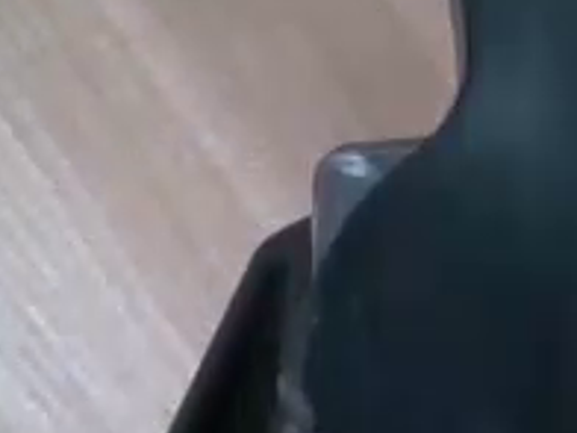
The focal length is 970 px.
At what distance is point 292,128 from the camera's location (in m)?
0.338

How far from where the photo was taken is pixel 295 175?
0.334 metres

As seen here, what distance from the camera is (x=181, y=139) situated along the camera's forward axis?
314 mm

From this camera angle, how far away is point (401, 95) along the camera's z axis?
0.368 m

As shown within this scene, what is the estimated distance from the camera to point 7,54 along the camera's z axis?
0.291m

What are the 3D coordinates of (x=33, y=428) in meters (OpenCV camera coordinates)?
(-0.070, 0.059, 0.270)

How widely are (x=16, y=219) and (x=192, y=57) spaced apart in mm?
82

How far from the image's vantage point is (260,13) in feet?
1.120

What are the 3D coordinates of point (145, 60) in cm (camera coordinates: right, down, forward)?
(-4.4, -4.9, 31.4)

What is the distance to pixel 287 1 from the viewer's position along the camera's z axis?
0.349 metres

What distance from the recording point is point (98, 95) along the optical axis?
303 mm

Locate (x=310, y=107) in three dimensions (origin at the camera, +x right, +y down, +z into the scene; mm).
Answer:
(9, -38, 344)

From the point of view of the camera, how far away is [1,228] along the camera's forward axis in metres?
0.278

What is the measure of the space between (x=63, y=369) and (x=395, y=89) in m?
0.165
